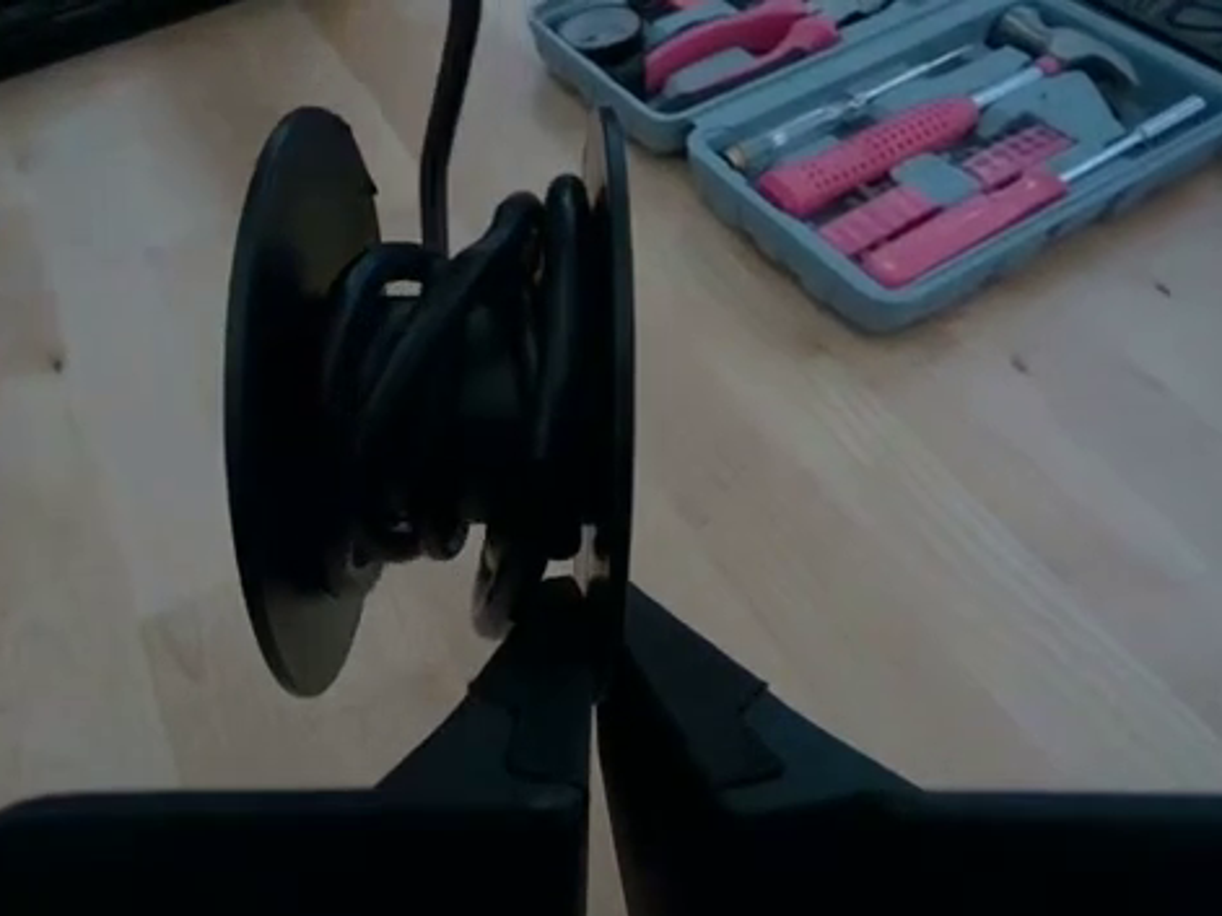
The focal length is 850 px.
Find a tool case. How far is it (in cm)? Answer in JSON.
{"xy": [1062, 115], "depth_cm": 34.8}
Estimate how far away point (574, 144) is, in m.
0.395
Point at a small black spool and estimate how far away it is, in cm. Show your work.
Position in the image: (429, 403)
Opposite edges: (227, 378), (631, 378)
Span in the image = 631 - 227 = 404 px
Physical span ~ 4.5 cm
Distance = focal length * physical span / span in the image = 850 * 4.5 / 404 = 9.5 cm
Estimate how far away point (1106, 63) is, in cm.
35.8
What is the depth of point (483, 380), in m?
0.105
